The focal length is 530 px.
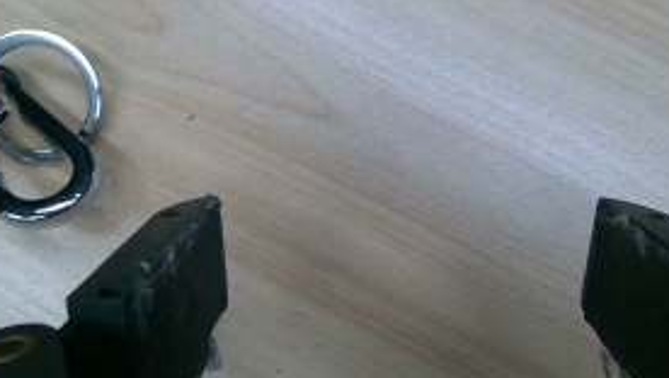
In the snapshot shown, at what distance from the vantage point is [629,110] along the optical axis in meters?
0.127

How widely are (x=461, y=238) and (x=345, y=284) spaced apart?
1.16 inches

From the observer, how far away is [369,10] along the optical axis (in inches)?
5.30

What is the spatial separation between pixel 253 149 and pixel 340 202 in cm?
2.5

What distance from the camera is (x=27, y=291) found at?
12.5 centimetres

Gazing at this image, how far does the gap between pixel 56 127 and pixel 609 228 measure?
11.7 centimetres

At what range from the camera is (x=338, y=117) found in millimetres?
130

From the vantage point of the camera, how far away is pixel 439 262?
12.3 cm

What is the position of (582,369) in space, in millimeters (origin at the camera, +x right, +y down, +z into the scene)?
(57, 42, 117)

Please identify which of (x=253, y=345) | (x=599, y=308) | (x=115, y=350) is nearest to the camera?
(x=115, y=350)

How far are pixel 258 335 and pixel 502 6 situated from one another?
0.333 ft

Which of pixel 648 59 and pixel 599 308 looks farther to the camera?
pixel 648 59

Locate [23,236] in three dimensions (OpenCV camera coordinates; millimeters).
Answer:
(-73, 11, 127)

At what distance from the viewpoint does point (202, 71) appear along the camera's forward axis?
0.133 m

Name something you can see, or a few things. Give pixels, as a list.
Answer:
- key ring [20, 139]

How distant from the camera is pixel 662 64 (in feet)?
0.424

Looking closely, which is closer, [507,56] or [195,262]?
[195,262]

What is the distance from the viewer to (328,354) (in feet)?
0.393
